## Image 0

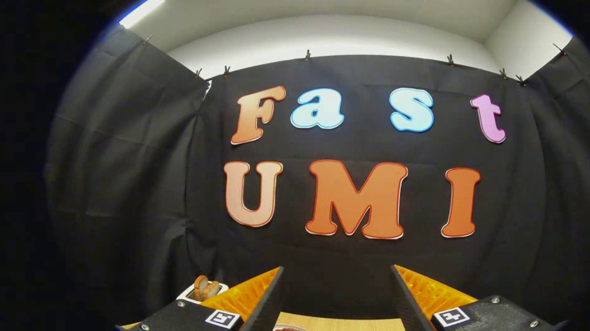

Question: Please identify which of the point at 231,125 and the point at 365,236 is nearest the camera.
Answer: The point at 365,236

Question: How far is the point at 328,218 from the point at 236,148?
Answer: Approx. 54.7 centimeters

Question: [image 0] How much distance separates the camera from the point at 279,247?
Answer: Approx. 75.3 centimeters

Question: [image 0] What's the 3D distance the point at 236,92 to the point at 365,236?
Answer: Approx. 99.0 centimeters

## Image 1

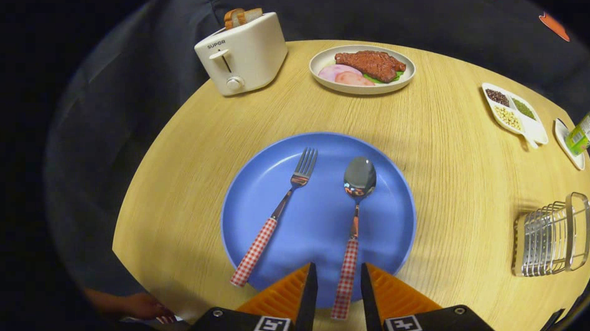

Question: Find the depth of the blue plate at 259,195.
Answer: Approx. 23.6 centimeters

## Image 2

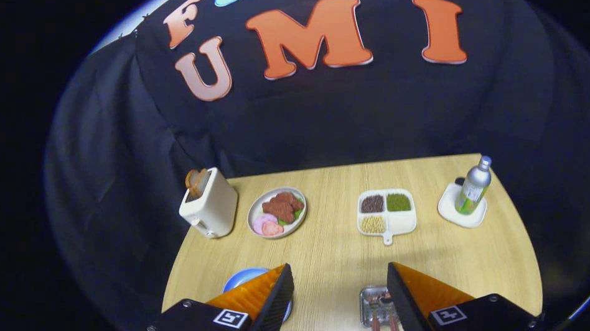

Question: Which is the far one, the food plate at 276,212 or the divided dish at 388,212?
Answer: The food plate

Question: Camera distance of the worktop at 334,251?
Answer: Approx. 45.2 centimeters

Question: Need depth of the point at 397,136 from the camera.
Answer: Approx. 64.9 centimeters

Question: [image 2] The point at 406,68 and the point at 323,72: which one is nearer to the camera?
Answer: The point at 406,68

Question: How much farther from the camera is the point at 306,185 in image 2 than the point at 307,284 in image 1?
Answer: 59.4 centimeters

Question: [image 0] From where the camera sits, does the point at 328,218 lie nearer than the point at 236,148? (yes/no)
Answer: Yes

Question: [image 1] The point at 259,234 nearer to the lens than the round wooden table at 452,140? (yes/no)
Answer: Yes

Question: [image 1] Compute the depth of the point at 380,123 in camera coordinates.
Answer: Approx. 26.9 centimeters

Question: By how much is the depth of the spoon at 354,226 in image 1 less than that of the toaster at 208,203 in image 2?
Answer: 37.9 centimeters

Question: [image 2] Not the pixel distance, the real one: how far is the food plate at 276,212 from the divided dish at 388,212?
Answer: Approx. 32.7 centimeters

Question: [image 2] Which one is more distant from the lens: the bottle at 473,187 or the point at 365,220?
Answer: The point at 365,220

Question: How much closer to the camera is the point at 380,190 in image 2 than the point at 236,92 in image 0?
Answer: 43.9 centimeters

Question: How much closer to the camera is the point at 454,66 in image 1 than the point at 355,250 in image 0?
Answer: 30.5 centimeters

